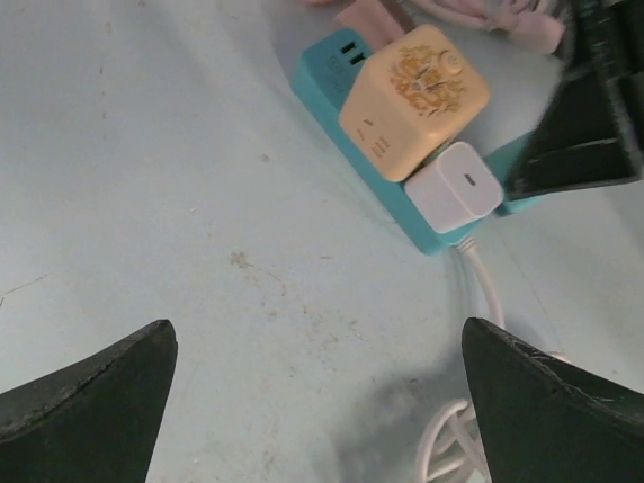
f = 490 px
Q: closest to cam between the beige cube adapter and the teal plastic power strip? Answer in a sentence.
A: Comparing how far the beige cube adapter and the teal plastic power strip are from the camera, the nearer is the beige cube adapter.
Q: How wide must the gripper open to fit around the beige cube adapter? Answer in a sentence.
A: To fit around the beige cube adapter, the fingers should spread 7.5 cm.
